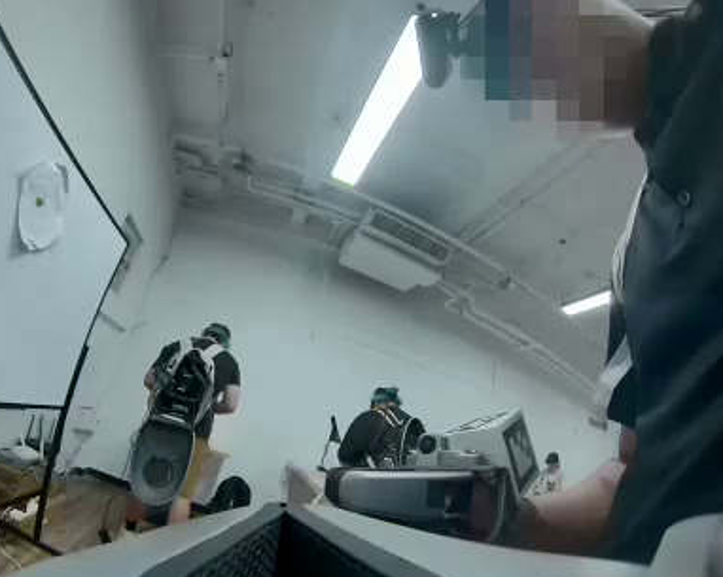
Question: Order the paper seen at (42, 209) and pixel (496, 303) by distance to the camera: which is closest? Tell me briefly.
Answer: The paper seen at (42, 209), it seems.

Question: how far is pixel (424, 349) from the paper seen at (42, 209) in real life
[centimeters] Tell me briefly.
Answer: 359 cm

Question: depth check: pixel (368, 297) vs pixel (296, 420), which is farther
Tell me briefly.
Answer: Pixel (368, 297) is farther.

Question: checking depth order, pixel (424, 349) or pixel (265, 472) nearer the camera? Tell me briefly.
Answer: Pixel (265, 472), by the look of it.

Question: Find which of pixel (275, 447) and pixel (114, 288) lies farther from the camera. Tell me briefly.
Answer: Pixel (275, 447) is further.

Question: I need the actual distance from pixel (296, 420) to pixel (275, 447), not the on-screen one. [centimeters] Tell me briefly.
Answer: I get 33 cm.

Question: Pixel (368, 297) is how far from pixel (265, 472) in centimeters? Tell me briefly.
Answer: Somewhere around 222 cm.

Question: Now find how far pixel (114, 288) is from pixel (496, 303). [centimeters] Tell me briefly.
Answer: The distance is about 416 cm.

